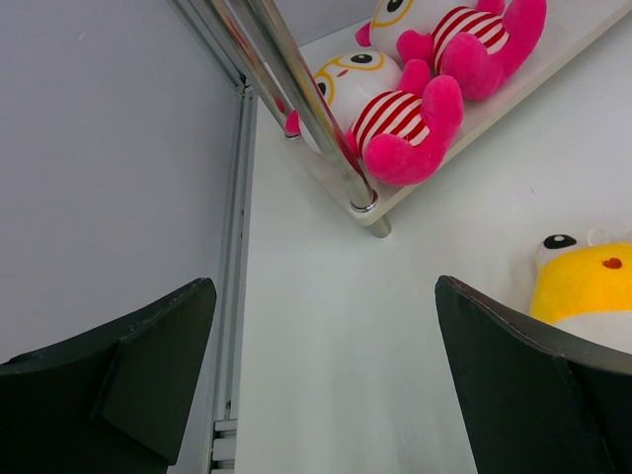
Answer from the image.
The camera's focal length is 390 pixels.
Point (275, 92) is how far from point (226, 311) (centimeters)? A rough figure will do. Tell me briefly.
The segment joining point (226, 311) and point (275, 92) has a length of 28 cm.

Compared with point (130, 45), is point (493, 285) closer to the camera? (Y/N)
Y.

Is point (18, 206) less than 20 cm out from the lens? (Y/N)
N.

